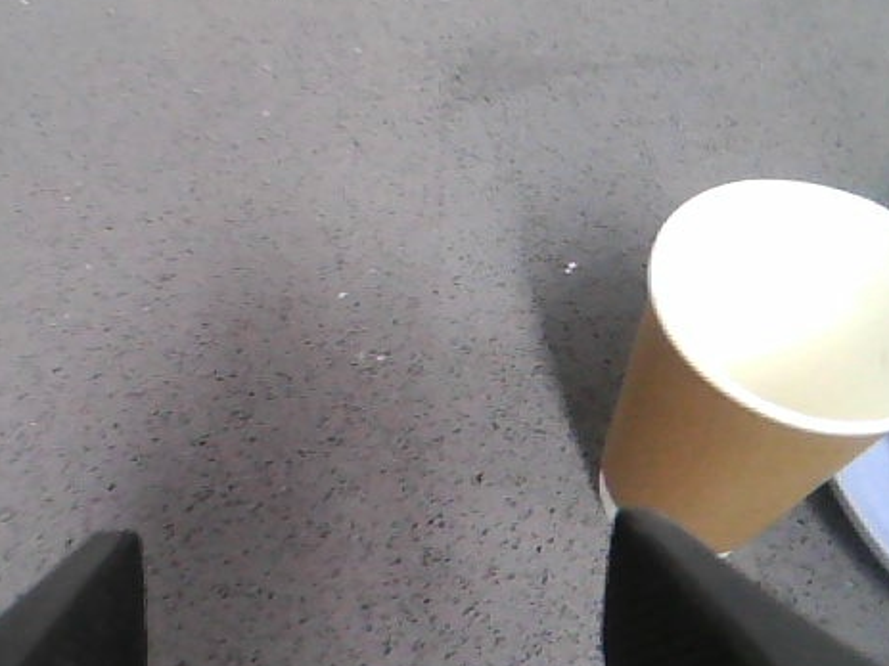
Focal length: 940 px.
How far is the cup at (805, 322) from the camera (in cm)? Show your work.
Physical size ≈ 11.6 cm
Edges: (754, 535), (838, 190)
Size in pixels = √((838 − 754)² + (535 − 190)²) = 355 px
Distance from the camera = focal length × physical size ÷ size in pixels = 940 × 11.6 ÷ 355 = 30.7 cm
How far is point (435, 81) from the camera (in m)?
0.511
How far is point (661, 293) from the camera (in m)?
0.270
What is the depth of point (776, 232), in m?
0.298
